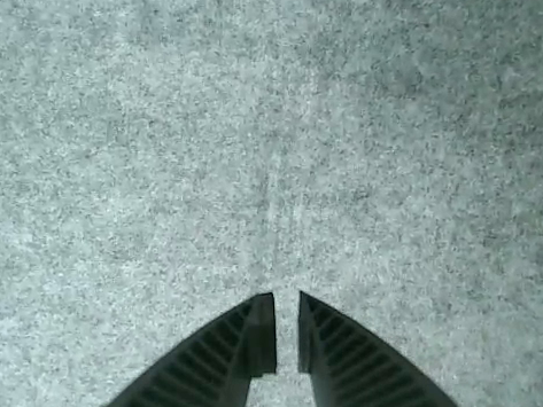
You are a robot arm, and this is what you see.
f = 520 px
Operator: which one closer to camera, the spot at pixel x=133, y=404 or the grey mat at x=419, y=115?
Robot: The spot at pixel x=133, y=404.
Operator: How far is the spot at pixel x=522, y=65 from me, looking through this camera? No need to be exact.
Robot: About 21 cm.
Operator: What's the z-distance of the spot at pixel x=17, y=338 from the camera? No need to be exact.
Robot: About 26 cm.
